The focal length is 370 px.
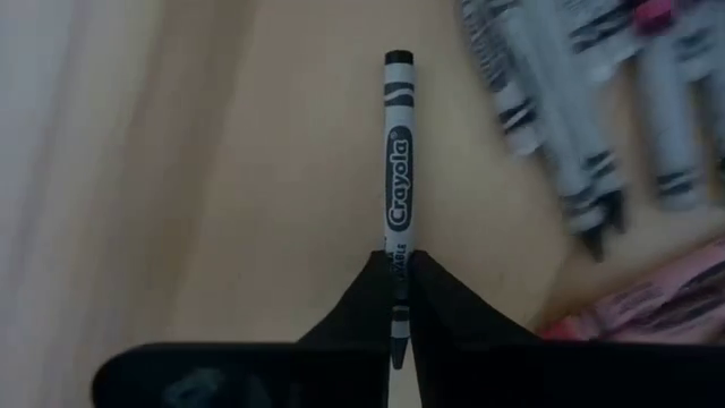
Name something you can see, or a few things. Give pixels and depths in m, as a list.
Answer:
- grey crayon [398, 170]: 0.102 m

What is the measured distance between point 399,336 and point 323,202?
0.04 metres

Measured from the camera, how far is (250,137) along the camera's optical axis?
10.9 centimetres

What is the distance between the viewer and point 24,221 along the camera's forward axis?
0.11 metres

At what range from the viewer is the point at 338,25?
10.5 centimetres

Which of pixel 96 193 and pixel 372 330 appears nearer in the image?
pixel 372 330

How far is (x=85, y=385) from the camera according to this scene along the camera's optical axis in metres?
0.12

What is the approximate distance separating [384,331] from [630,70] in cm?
10.3

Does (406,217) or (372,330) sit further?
(406,217)

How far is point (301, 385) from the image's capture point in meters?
0.04

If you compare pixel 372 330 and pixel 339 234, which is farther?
pixel 339 234

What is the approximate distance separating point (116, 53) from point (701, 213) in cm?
18.0

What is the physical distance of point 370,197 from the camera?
0.11 meters

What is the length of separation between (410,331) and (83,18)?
0.13 m

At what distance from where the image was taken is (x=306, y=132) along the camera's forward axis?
10.8 centimetres

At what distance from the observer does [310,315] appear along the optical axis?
113 mm

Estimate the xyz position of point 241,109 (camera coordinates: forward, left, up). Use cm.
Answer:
(10.8, 3.7, 2.9)

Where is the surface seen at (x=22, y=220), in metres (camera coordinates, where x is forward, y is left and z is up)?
(0.113, 0.107, -0.004)
